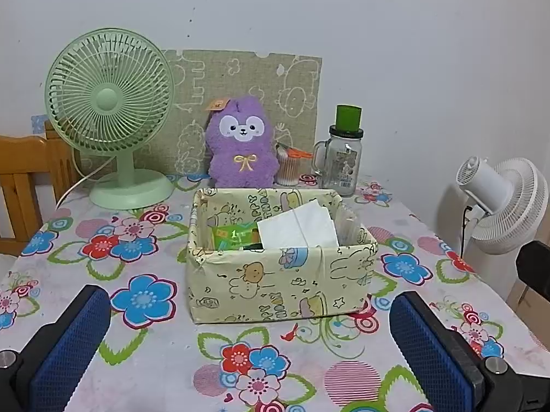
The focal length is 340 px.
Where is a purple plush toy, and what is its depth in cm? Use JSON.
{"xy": [240, 132], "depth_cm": 66.5}
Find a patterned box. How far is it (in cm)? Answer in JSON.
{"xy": [294, 282], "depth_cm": 33.1}
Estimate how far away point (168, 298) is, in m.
0.39
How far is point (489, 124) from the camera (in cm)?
83.8
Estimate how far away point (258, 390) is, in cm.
27.0
